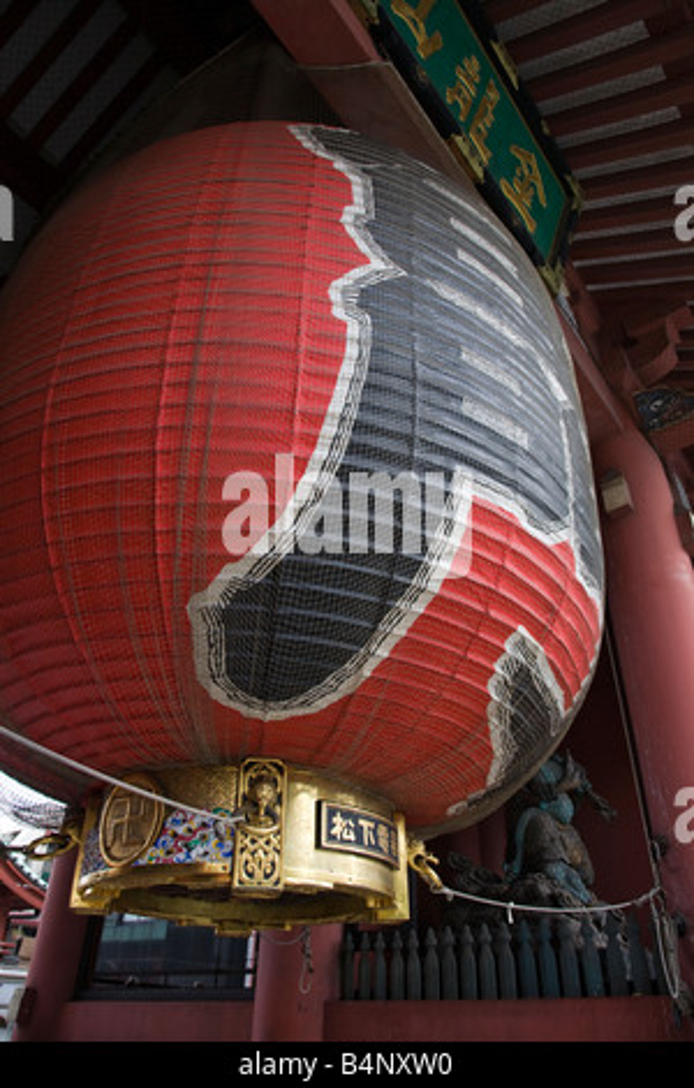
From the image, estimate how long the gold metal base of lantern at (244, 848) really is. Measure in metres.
About 1.486 metres
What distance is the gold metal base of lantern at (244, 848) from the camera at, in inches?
About 170.6 inches
